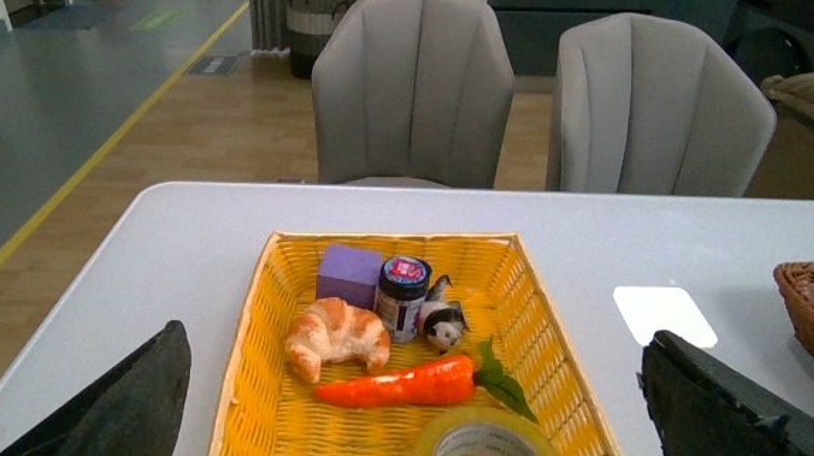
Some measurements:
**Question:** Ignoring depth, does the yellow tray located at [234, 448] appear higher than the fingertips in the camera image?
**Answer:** No.

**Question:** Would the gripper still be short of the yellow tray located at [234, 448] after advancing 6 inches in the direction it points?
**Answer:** Yes

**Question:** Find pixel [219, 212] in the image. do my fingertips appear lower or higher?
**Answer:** The fingertips are lower in the image.

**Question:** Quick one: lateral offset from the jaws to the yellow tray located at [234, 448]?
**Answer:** 0.097 metres to the left, roughly.

